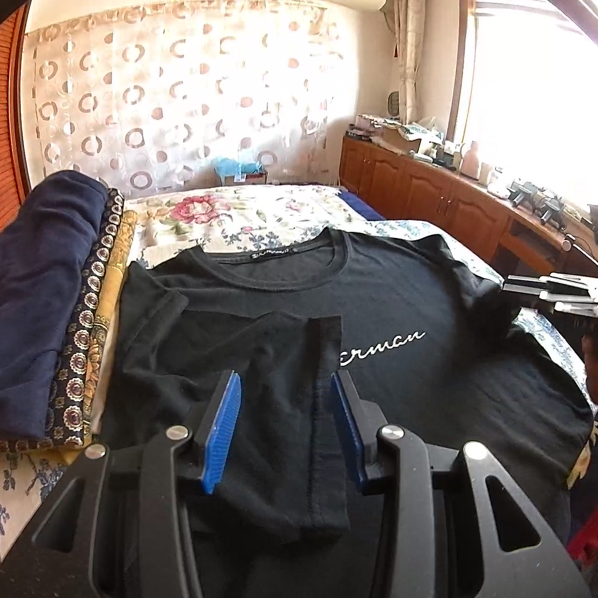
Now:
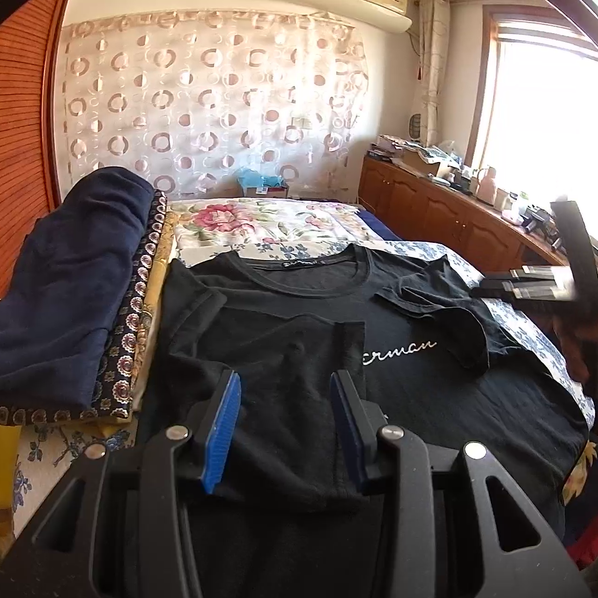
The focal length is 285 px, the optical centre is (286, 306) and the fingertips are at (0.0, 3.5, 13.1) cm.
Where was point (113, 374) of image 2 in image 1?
[63, 400]
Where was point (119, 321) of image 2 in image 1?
[68, 339]
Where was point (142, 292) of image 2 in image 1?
[93, 304]
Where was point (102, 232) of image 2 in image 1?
[51, 242]
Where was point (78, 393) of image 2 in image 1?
[30, 424]
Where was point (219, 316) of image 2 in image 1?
[180, 322]
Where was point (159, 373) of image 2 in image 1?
[115, 393]
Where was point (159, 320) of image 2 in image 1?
[116, 331]
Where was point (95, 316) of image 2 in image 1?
[44, 337]
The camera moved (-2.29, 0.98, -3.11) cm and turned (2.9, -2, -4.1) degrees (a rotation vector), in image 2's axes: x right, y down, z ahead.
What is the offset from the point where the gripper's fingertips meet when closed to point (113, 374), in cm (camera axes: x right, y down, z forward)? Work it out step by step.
Match in image 1: (63, 400)
Lens distortion: too large to triangulate
Estimated depth ≈ 16.5 cm
Right of the camera ≈ -11.8 cm
Down from the camera ≈ 4.7 cm
From the fingertips = (right, down, depth) - fingertips = (-11.8, 4.7, 16.5) - (0.0, 3.5, 13.1) = (-11.8, 1.2, 3.4) cm
Between the fingers? no
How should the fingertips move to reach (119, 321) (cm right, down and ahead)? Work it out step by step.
Match in image 1: (68, 339)
Lens distortion: too large to triangulate
Estimated depth ≈ 19.6 cm
Right of the camera ≈ -13.1 cm
Down from the camera ≈ 1.2 cm
From the fingertips = (right, down, depth) - fingertips = (-13.1, 1.2, 19.6) - (0.0, 3.5, 13.1) = (-13.1, -2.3, 6.5) cm
Between the fingers? no
